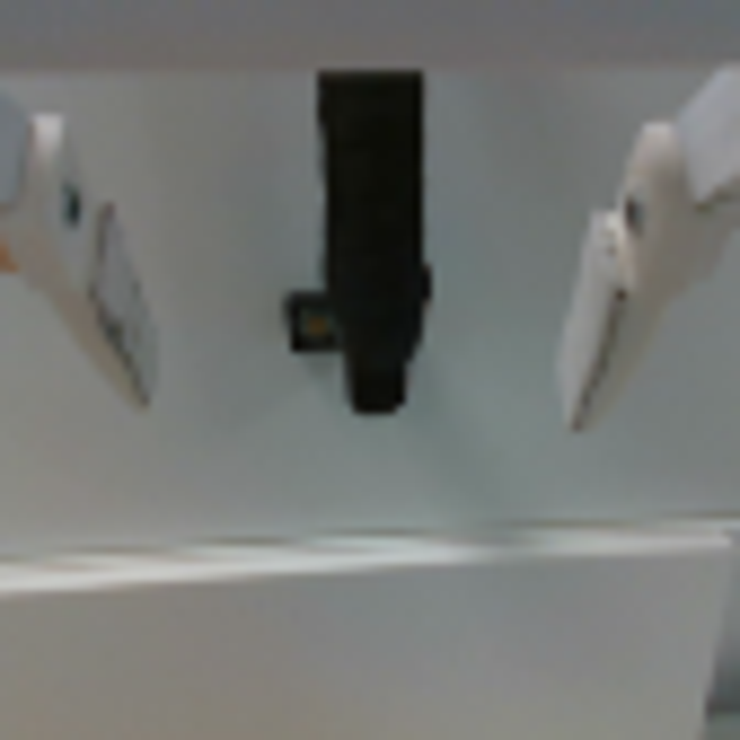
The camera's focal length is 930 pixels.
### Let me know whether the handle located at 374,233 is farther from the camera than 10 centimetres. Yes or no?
yes

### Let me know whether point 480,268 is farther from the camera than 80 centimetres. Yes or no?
no

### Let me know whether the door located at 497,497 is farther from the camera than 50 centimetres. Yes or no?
no

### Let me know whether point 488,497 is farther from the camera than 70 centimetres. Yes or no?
no

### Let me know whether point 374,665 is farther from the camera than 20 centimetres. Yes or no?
yes

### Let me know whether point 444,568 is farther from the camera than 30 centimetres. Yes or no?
yes

